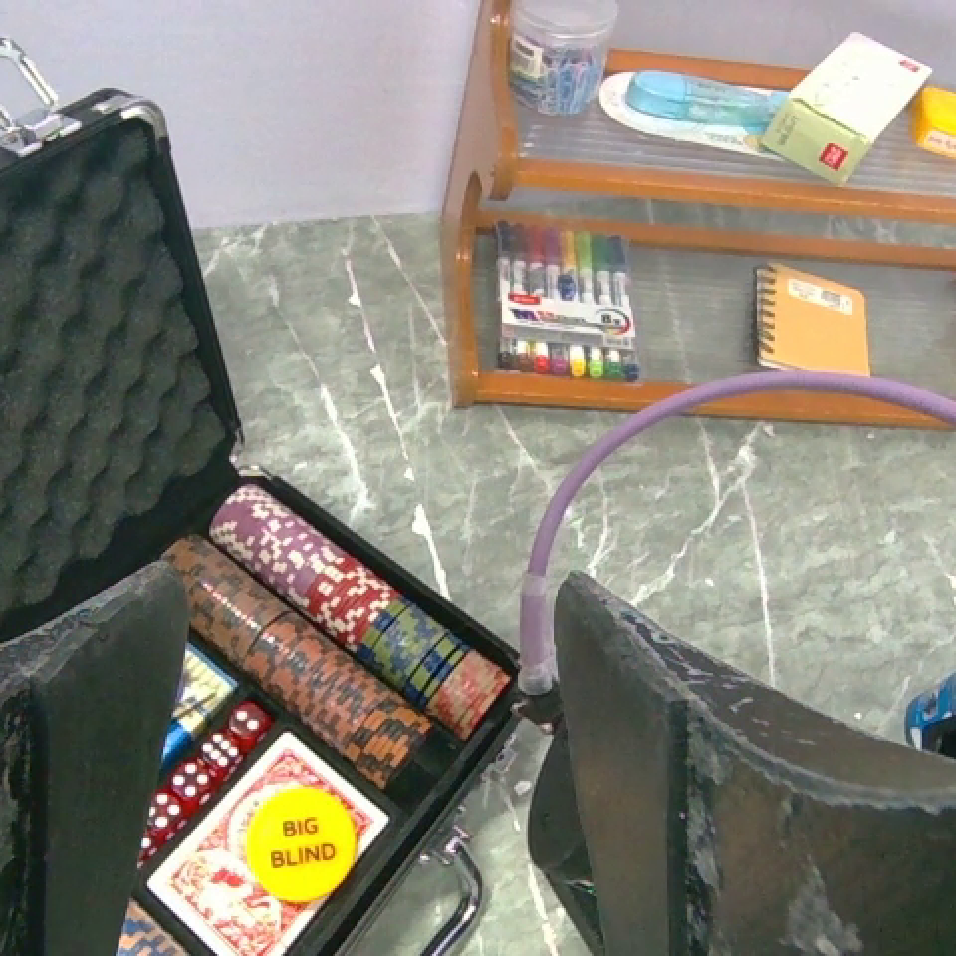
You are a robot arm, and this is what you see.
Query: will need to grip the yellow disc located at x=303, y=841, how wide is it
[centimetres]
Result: 4.7 cm.
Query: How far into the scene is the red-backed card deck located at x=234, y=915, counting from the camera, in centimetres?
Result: 36.9 cm.
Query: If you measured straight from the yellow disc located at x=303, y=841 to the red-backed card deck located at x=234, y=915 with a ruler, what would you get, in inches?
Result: 1.6 in.
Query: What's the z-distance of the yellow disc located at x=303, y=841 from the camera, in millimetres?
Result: 381 mm.
